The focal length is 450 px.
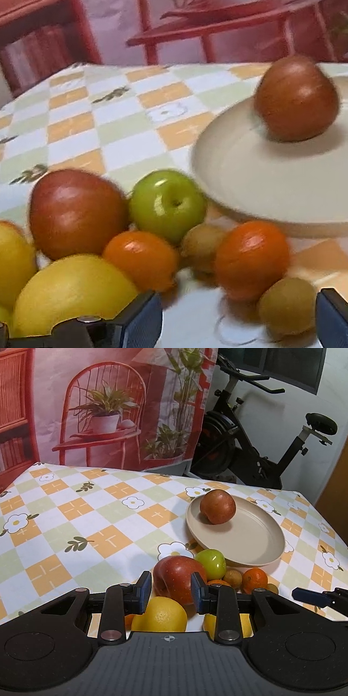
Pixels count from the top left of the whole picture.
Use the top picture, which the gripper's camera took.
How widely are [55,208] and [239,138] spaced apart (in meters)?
0.162

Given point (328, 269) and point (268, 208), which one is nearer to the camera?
point (328, 269)

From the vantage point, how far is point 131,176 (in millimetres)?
362

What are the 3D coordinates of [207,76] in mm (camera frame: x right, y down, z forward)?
(37, -113, 517)

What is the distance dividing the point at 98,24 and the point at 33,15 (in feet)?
0.462

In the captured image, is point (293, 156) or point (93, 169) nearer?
point (293, 156)

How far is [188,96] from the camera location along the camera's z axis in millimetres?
476

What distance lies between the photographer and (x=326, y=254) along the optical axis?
0.230 metres

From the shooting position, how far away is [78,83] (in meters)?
0.635

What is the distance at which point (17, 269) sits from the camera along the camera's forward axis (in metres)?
0.236

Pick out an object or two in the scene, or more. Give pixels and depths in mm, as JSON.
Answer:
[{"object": "small brown kiwi", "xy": [287, 305], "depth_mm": 185}, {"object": "green apple", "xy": [166, 205], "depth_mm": 250}]

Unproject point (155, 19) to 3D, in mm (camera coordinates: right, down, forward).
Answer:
(-46, -330, 925)

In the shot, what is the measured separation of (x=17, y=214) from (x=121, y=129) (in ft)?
0.457

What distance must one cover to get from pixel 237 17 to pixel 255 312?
2.802 ft

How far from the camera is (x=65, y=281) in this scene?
0.633 feet

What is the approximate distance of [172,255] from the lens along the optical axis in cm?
23.4

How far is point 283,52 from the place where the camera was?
100.6 centimetres

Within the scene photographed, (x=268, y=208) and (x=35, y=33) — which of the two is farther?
(x=35, y=33)
